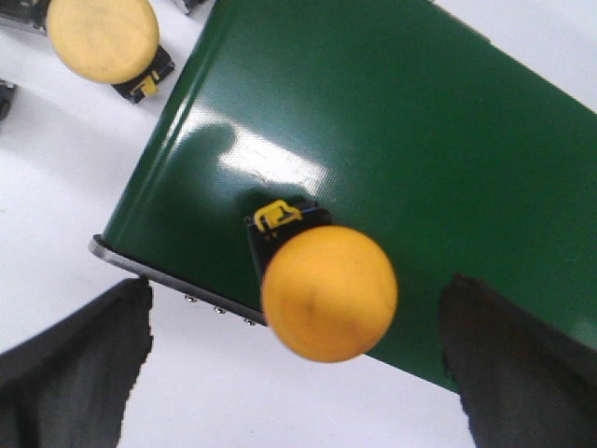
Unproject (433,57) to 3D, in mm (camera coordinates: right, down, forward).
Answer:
(58, -64, 200)

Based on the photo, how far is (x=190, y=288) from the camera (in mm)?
190

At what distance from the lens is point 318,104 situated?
19.3cm

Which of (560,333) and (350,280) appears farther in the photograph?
(350,280)

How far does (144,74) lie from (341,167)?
9.6 cm

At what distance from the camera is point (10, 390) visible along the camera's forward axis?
6.3cm

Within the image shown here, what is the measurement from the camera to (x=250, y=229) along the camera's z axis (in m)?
0.186

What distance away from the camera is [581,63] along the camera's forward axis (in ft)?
0.962

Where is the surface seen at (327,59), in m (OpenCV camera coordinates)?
(0.012, -0.060, 0.191)

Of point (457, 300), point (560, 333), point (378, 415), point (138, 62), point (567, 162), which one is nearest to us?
point (560, 333)

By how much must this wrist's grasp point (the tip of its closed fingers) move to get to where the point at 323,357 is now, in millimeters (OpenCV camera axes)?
(8, 15, 30)

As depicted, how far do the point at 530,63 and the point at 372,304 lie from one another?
0.717ft

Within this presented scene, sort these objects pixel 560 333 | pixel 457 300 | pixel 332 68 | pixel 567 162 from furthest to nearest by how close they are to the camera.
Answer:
pixel 567 162 → pixel 332 68 → pixel 457 300 → pixel 560 333

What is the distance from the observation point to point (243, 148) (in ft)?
0.620

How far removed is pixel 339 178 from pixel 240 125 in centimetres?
4.8

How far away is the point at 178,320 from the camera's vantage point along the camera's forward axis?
263mm

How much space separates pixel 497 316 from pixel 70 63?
0.161 metres

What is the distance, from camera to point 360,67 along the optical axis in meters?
0.194

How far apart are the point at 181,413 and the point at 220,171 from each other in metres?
0.163

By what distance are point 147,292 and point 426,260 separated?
0.139 m

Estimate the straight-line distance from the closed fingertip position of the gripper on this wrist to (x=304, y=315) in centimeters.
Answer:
2.7

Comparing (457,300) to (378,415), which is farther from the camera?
(378,415)

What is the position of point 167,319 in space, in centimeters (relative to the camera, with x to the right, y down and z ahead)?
(-7.5, 6.5, 26.2)

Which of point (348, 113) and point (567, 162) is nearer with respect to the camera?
point (348, 113)

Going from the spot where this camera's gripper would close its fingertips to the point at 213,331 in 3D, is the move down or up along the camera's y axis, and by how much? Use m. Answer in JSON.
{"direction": "down", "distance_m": 0.041}

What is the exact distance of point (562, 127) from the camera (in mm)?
216

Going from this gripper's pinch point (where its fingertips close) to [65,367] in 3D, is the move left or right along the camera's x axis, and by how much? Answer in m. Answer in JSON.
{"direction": "left", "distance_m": 0.036}
